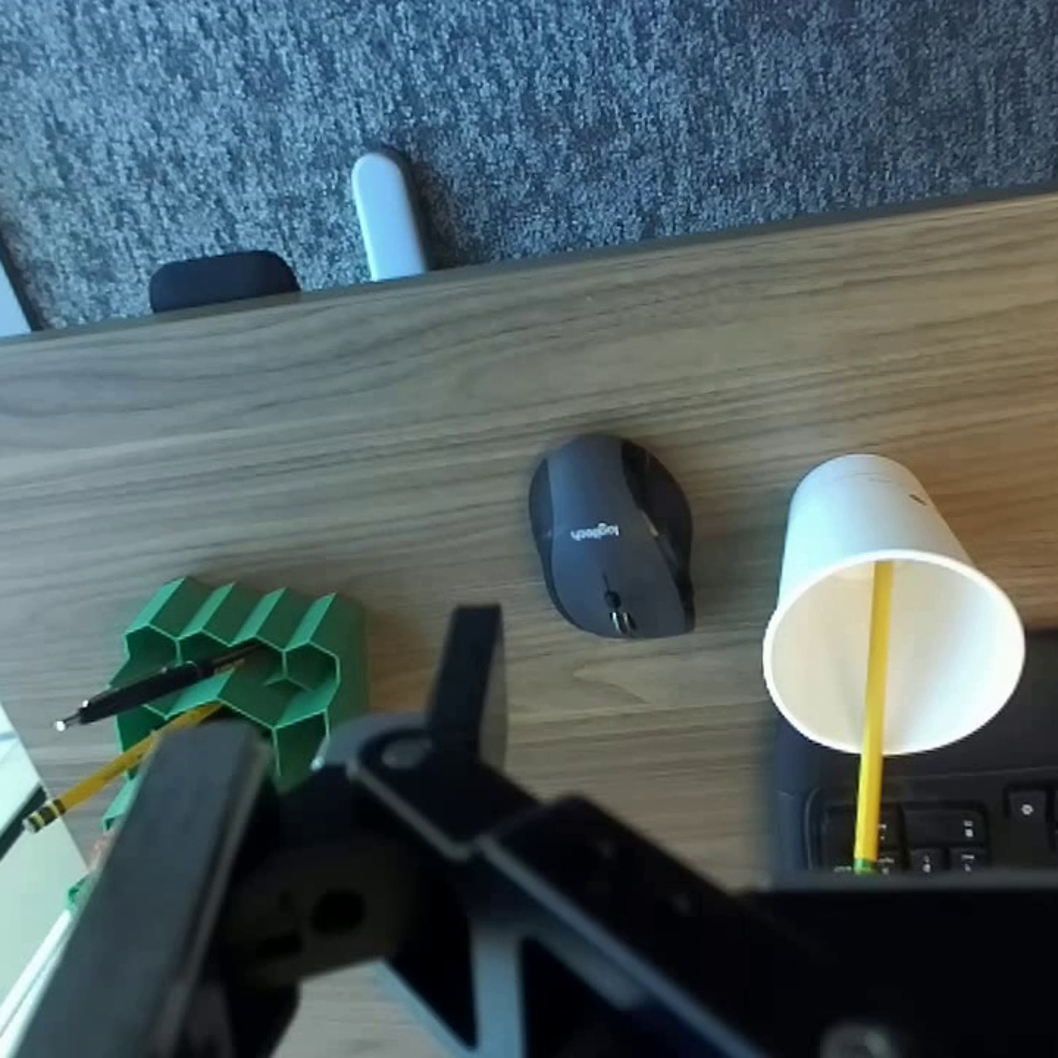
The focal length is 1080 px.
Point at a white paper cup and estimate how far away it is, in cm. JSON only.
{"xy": [866, 519], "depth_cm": 40.1}
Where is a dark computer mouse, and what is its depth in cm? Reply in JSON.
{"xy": [612, 519], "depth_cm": 45.3}
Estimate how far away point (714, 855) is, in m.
0.58
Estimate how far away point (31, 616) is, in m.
0.56
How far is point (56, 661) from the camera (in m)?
0.58
